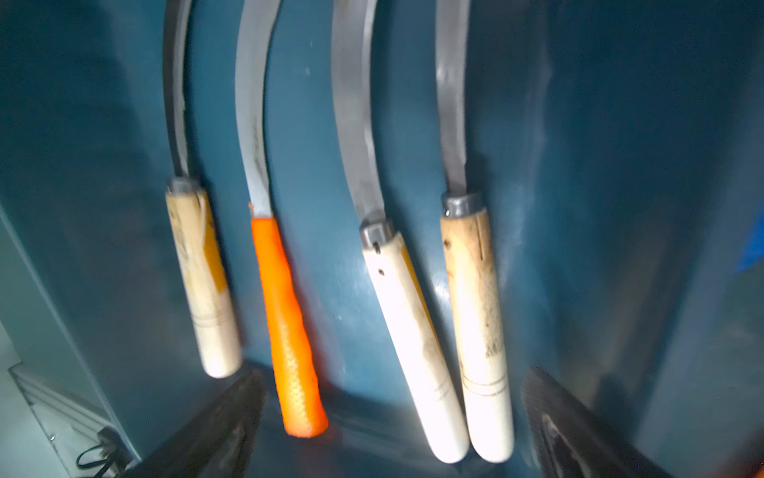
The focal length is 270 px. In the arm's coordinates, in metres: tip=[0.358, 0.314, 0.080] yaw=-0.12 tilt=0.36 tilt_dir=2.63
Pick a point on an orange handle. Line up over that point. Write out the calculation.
Orange handle: at (289, 331)
Spot straight below the gripper: (412, 325)
Gap right in the picture: about -0.079 m
Gap up in the picture: about -0.028 m
Picture right, in the arm's axes = (cos(yaw), sin(yaw)) = (cos(-0.12), sin(-0.12)) = (0.993, -0.120)
Picture up, in the arm's axes = (-sin(yaw), cos(yaw)) = (0.120, 0.993)
Move = gap right * picture right + gap up * picture up = -0.079 * (0.993, -0.120) + (-0.028) * (0.120, 0.993) = (-0.082, -0.018) m
Target = tip + move = (0.358, 0.314) + (-0.082, -0.018) = (0.276, 0.296) m
Length of the move = sqrt((-0.082)^2 + (-0.018)^2) = 0.084 m
Already lined up (within 0.02 m)? 0.084 >= 0.02, so no
